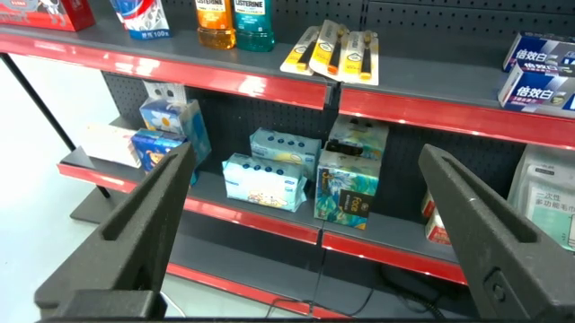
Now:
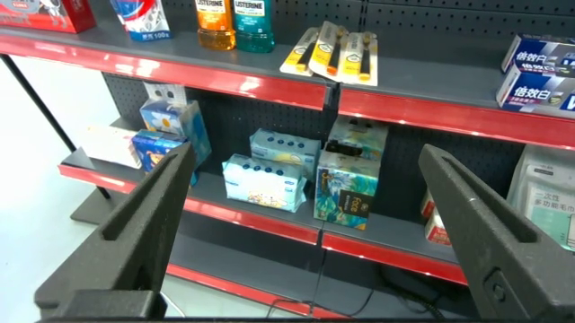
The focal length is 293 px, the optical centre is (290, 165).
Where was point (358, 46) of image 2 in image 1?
[359, 45]
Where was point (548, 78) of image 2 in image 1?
[551, 78]
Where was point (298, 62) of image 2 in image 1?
[299, 61]
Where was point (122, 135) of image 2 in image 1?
[122, 134]
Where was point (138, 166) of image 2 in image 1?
[138, 165]
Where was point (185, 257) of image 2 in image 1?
[186, 257]
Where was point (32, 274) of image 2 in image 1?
[32, 273]
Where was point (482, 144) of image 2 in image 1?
[483, 143]
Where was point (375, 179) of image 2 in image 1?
[375, 179]
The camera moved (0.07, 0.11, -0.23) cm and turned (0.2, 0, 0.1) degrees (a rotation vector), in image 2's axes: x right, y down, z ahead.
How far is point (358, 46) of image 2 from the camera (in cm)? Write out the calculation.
In image 1: (359, 45)
Lens distortion: small
With the camera's turn undone = (359, 45) rotated by (-0.2, 0, -0.1) degrees = (359, 46)
Disparity in x = 359 − 358 = 1 px, too small to triangulate
Estimated depth ≈ 57.9 cm
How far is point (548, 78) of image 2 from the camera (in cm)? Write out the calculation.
In image 1: (551, 78)
Lens distortion: small
With the camera's turn undone = (551, 78) rotated by (-0.2, 0, -0.1) degrees = (551, 79)
Disparity in x = 551 − 548 = 3 px, too small to triangulate
Estimated depth ≈ 38.3 cm
